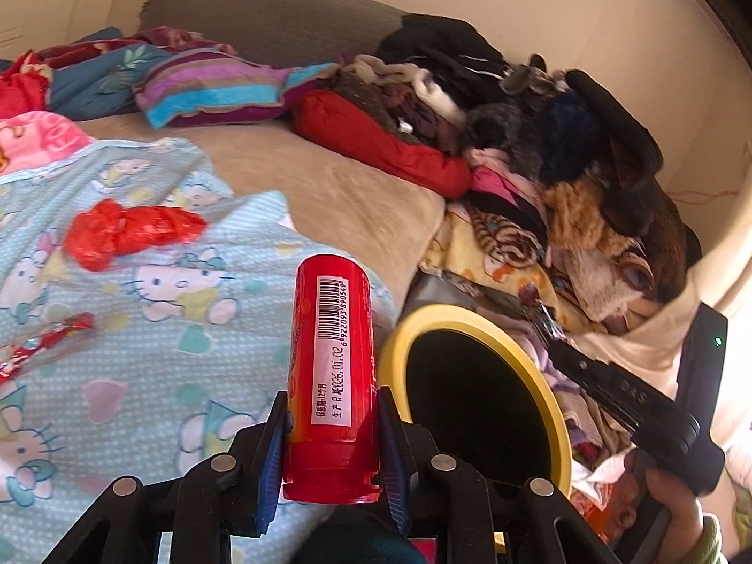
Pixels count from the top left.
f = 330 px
[INFO] the red tube seen at (330, 457) or the blue cat-print quilt seen at (185, 361) farther away: the blue cat-print quilt
[INFO] true width of the red tube seen at (330, 457): 3 centimetres
[INFO] camera range to the red plastic bag seen at (110, 230): 25 centimetres
